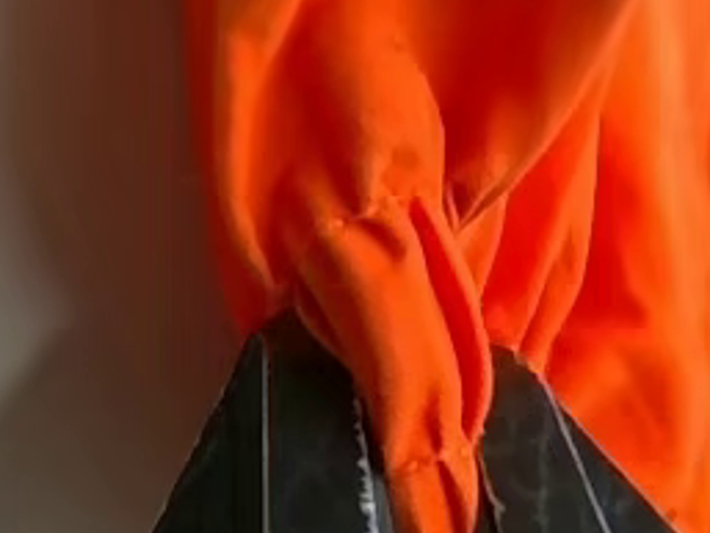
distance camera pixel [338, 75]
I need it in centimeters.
7.7 cm.

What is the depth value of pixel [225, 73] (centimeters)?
7.7 cm.

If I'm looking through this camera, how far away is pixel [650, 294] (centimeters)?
12.4 cm.

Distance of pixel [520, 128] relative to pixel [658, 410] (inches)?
2.1 in.

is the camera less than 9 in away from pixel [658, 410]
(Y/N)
Y.

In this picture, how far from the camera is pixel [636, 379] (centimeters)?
12.2 cm.

